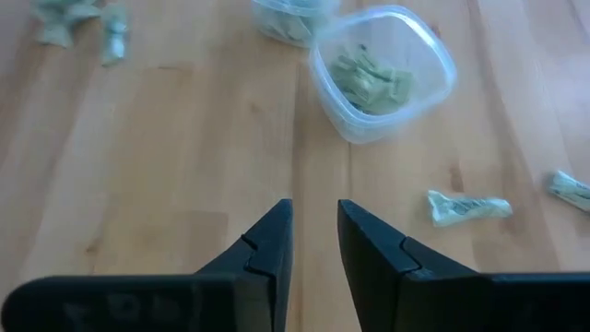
(1) I need to know which is nearer the camera, pixel 210,104 or pixel 277,246.
A: pixel 210,104 B: pixel 277,246
Solution: B
(2) I need to know which is nearer the camera, pixel 42,41 or pixel 563,228.
A: pixel 42,41 B: pixel 563,228
Solution: B
(3) depth of pixel 90,72
A: 25.7 centimeters B: 53.0 centimeters
Solution: A
(4) what is distance of pixel 454,139 to the camera
A: 77.1 centimeters B: 52.3 centimeters C: 35.4 centimeters D: 24.0 centimeters
Solution: D
(5) How far from pixel 563,228 is pixel 42,41?
A: 45.0 centimeters B: 23.0 centimeters
Solution: A
(6) camera to pixel 521,58 distance pls
A: 52.8 centimeters B: 13.8 centimeters C: 7.0 centimeters D: 26.9 centimeters
Solution: D
